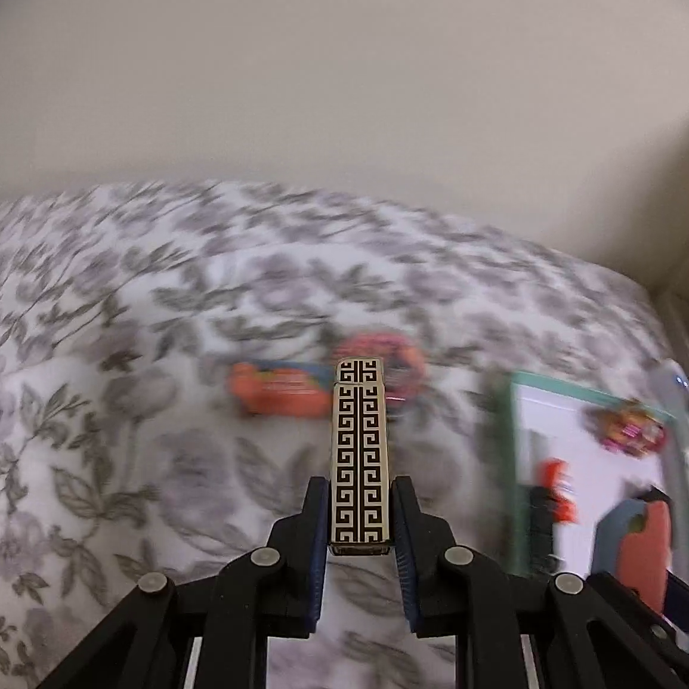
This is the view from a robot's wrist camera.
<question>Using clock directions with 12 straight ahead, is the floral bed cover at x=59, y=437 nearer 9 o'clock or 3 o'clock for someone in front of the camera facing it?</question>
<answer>3 o'clock</answer>
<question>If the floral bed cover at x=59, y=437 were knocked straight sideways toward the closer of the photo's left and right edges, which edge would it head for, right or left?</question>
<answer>left</answer>
